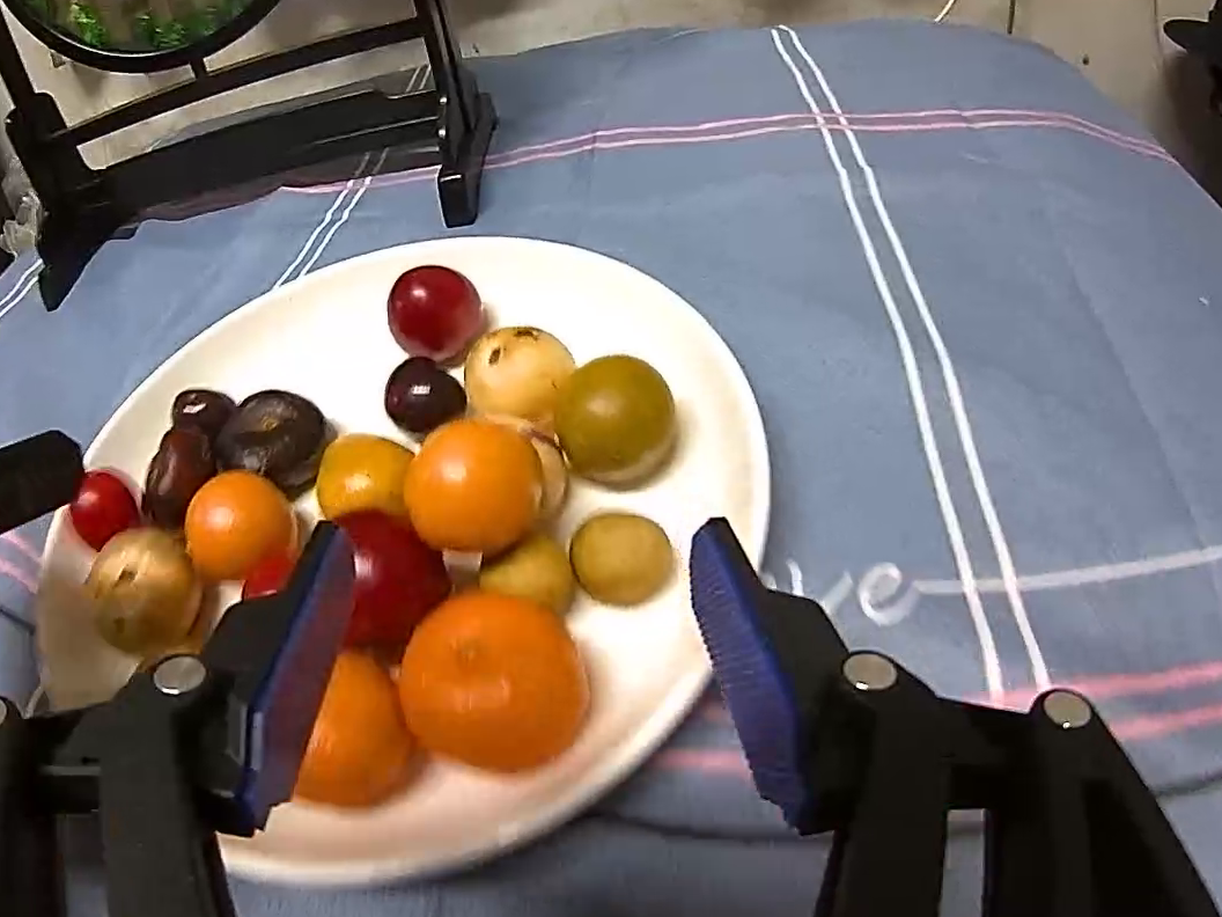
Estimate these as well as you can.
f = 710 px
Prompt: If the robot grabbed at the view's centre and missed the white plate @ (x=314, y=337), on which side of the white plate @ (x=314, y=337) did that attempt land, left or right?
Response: right

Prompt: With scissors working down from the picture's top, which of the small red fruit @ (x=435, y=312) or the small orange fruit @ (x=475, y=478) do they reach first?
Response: the small red fruit

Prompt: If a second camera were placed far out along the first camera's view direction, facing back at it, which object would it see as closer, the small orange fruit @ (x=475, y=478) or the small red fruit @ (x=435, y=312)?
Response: the small red fruit

